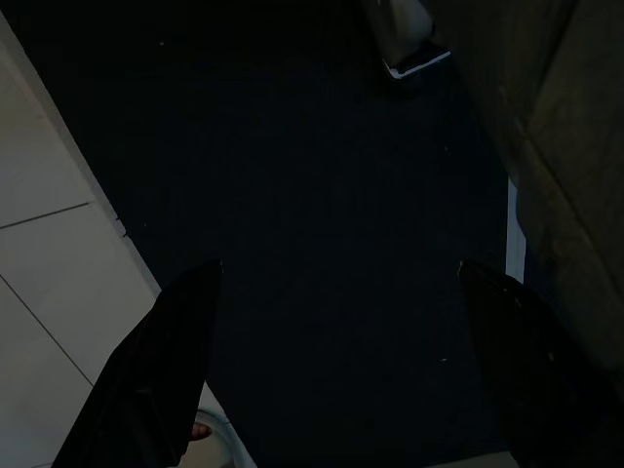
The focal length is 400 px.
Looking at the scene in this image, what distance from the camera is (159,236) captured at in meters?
0.585

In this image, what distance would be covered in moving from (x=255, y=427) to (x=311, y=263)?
1.300 feet

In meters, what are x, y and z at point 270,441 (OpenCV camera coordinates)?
(-0.093, 0.438, 0.806)

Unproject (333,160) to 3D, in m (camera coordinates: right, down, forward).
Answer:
(0.025, -0.095, 0.554)

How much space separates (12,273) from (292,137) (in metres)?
0.483

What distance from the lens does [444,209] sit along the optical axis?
1.966 ft

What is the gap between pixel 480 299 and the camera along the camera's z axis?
96 mm

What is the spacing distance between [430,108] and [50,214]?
0.554m

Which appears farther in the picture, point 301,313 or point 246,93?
point 301,313

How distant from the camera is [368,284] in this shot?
0.649 meters

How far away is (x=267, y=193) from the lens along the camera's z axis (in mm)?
568

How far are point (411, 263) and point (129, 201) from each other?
0.436 meters

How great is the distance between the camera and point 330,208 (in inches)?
23.06

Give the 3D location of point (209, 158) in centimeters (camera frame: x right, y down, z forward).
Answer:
(-14.5, -9.5, 54.0)

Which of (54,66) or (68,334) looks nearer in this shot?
(54,66)

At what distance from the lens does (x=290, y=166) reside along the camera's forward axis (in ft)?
1.816

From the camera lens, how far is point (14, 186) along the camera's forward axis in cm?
54.4

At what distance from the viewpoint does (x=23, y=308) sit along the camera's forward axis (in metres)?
0.634

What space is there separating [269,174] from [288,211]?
0.062m

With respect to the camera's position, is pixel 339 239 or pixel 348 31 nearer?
pixel 348 31

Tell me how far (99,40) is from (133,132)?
0.110 metres
